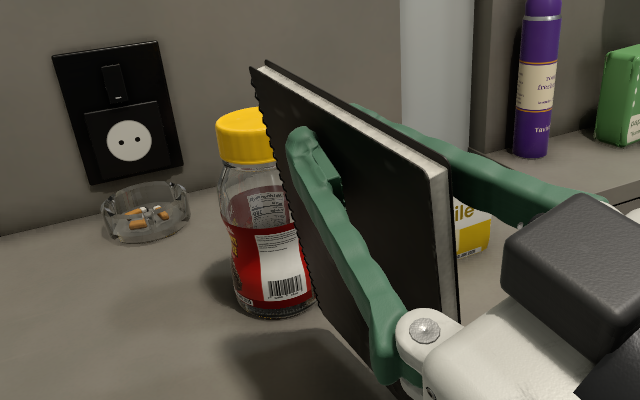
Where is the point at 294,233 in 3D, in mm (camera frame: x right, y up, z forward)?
(-20, -27, 426)

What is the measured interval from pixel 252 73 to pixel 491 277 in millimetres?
303

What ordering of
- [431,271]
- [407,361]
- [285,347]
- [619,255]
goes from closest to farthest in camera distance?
1. [619,255]
2. [407,361]
3. [431,271]
4. [285,347]

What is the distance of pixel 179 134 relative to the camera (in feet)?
2.210

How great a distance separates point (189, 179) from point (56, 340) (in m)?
0.290

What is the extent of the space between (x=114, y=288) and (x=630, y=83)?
0.740m

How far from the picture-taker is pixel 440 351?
5.80 inches

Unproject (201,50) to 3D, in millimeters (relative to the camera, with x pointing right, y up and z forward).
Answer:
(-142, 179, 645)

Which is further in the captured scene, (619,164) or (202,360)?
(619,164)

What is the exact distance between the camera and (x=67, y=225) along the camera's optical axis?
65.2 cm

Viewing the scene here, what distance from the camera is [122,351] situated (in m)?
0.436

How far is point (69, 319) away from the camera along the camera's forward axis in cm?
48.1

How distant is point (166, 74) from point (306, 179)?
0.468m

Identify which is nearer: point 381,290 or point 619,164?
point 381,290

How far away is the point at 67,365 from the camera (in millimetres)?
427

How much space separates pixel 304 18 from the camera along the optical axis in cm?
67.7

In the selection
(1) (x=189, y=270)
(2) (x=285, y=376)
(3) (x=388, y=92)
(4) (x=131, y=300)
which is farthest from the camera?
(3) (x=388, y=92)

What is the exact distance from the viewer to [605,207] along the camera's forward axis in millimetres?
148

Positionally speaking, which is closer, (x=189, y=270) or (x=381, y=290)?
(x=381, y=290)

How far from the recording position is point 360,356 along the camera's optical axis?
0.380 metres

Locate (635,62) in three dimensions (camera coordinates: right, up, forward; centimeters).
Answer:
(44.7, 19.5, 76.2)

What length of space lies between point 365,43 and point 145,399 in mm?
521

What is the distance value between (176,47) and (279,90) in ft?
1.348
